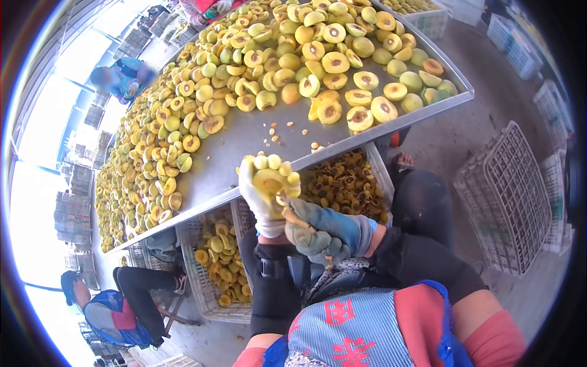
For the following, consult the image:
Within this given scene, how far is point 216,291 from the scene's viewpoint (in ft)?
2.39

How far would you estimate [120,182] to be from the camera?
75.6cm

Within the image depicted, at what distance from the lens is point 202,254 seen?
695 millimetres

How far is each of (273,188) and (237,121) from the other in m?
0.31

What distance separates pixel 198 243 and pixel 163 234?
0.593 ft

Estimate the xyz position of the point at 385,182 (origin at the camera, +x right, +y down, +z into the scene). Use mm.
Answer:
(257, 6, 476)

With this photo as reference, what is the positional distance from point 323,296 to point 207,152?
52.0cm

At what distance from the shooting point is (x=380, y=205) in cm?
58.6

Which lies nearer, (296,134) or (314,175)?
(296,134)

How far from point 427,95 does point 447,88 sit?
0.213 feet

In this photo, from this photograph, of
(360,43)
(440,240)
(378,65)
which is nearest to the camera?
(440,240)

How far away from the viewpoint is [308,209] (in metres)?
0.27

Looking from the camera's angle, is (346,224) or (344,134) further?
(344,134)

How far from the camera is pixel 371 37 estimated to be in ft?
1.38

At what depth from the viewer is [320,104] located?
0.39 metres

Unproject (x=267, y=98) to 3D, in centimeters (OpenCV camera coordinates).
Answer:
(-6.8, -21.9, 46.8)

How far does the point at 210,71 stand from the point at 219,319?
91.8cm

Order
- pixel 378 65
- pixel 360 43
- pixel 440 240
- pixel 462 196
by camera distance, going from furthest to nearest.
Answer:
pixel 462 196
pixel 378 65
pixel 360 43
pixel 440 240

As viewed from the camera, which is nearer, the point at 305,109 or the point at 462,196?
the point at 305,109

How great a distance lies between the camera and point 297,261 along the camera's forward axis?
0.29m

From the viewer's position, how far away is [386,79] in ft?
1.30

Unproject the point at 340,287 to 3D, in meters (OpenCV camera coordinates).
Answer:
(0.088, 0.198, 0.302)

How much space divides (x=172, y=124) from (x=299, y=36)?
514 millimetres
